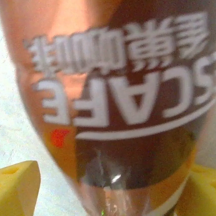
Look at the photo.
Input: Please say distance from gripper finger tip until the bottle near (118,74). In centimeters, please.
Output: 6.1 cm away.
